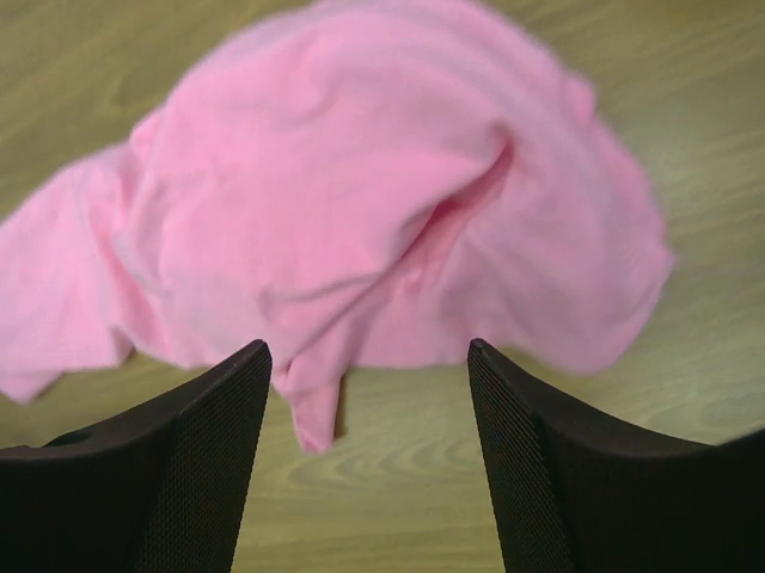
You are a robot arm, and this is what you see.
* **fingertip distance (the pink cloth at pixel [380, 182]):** 97 millimeters.
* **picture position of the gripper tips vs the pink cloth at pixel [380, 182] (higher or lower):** Lower.
